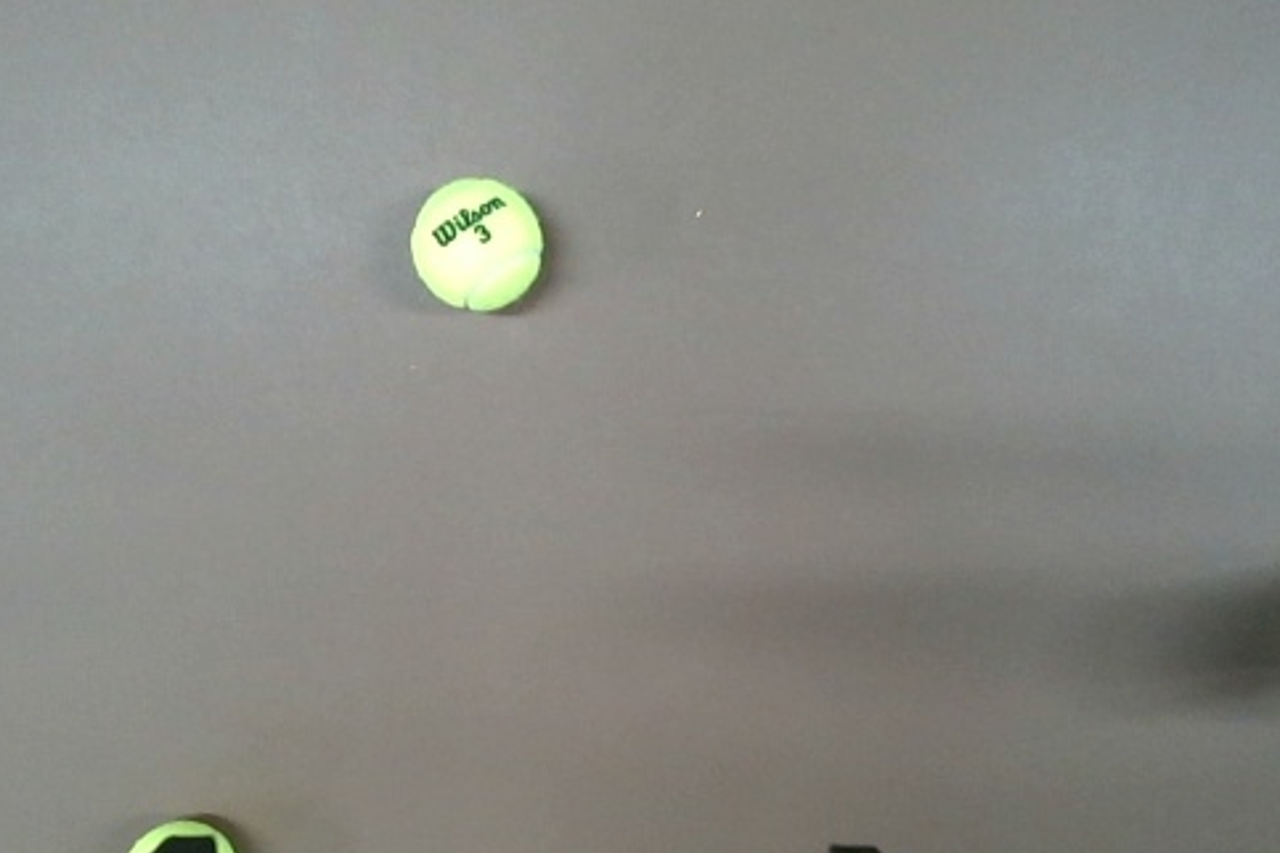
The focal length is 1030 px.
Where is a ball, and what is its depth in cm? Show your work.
Position in the image: (478, 245)
Edges: (477, 178), (477, 311)
Apparent span = 311 − 178 = 133 px
Actual span ≈ 6.7 cm
Distance = focal length × actual span ÷ apparent span = 1030 × 6.7 ÷ 133 = 51.9 cm
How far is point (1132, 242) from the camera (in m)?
0.58
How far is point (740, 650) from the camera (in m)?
0.63
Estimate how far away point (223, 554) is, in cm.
61.8
